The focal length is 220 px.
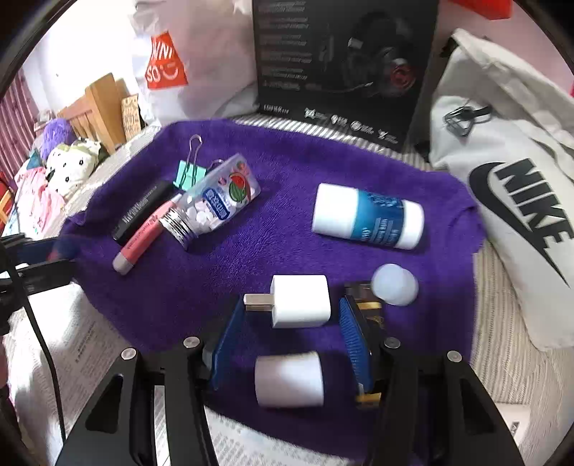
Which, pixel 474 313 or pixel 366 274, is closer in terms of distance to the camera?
pixel 474 313

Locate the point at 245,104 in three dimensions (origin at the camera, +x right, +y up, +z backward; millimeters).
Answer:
(-68, 205, -274)

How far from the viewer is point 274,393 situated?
8.6 cm

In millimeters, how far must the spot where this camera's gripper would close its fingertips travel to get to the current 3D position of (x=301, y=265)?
31

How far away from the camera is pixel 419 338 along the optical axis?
0.117 metres

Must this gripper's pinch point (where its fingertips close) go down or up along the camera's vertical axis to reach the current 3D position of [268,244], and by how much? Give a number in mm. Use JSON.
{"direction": "up", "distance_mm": 36}

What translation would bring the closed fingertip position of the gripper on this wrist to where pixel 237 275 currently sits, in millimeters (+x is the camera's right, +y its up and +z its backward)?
(-38, 15, -18)

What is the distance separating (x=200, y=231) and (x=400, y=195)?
0.165 meters

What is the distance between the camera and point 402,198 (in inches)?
6.79

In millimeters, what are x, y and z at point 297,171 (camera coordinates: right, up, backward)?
(5, 68, -199)

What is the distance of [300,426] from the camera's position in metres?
0.091

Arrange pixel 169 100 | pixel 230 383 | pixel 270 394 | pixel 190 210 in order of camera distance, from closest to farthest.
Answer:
1. pixel 270 394
2. pixel 230 383
3. pixel 190 210
4. pixel 169 100

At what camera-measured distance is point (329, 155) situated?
0.603 feet

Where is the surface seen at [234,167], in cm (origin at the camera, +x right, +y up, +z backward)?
(-4.4, 5.8, -15.7)

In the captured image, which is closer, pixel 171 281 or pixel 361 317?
pixel 361 317

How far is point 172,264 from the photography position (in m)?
0.151

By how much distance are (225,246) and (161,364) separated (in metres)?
0.105

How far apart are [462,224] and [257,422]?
0.192m

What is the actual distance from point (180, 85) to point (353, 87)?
0.214 m

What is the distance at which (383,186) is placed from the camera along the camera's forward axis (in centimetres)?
17.6

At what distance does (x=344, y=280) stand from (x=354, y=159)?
0.105m

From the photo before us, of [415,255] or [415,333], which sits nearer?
[415,333]

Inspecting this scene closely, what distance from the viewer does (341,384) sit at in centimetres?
10.7

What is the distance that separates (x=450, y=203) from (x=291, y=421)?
0.192 metres

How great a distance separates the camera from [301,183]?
192 mm

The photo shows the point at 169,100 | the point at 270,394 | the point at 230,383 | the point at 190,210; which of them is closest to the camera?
the point at 270,394

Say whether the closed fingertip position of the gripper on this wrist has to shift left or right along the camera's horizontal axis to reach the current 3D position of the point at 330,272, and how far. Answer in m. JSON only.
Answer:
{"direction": "right", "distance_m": 0.025}
